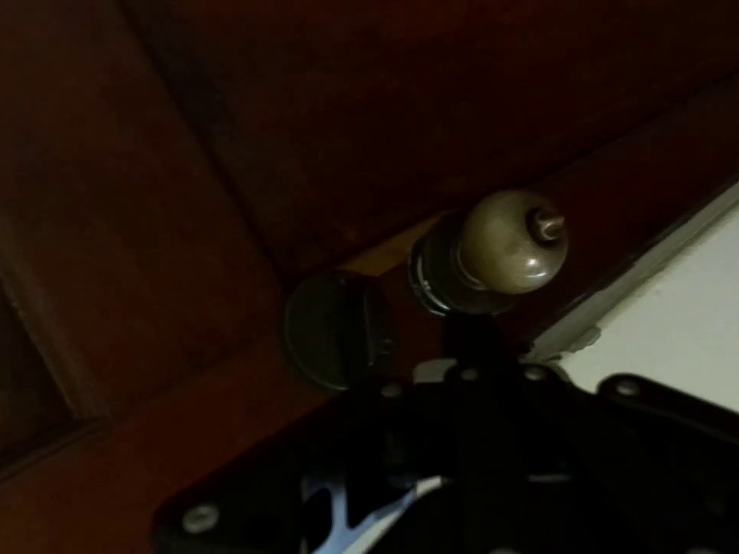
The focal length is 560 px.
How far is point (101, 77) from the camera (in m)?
0.282
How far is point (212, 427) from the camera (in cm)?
24.8
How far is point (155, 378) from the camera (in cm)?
24.6
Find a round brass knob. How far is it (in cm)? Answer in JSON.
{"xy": [513, 237], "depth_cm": 26.7}
